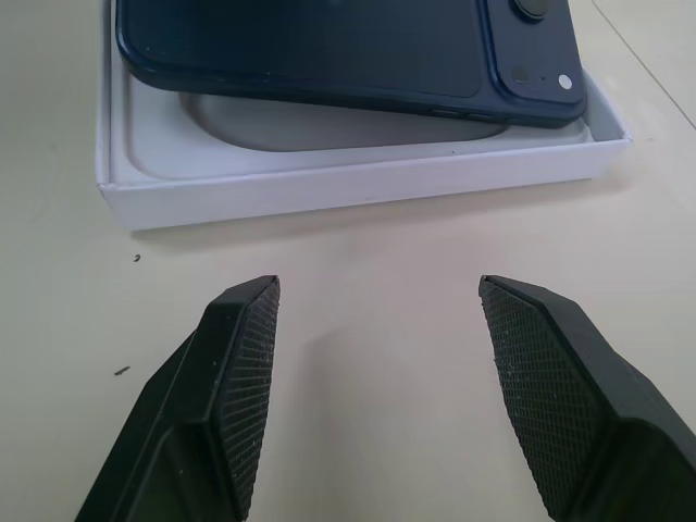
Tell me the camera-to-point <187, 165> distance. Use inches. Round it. 5 inches
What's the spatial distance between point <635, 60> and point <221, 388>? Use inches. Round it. 11 inches
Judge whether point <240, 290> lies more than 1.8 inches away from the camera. Yep
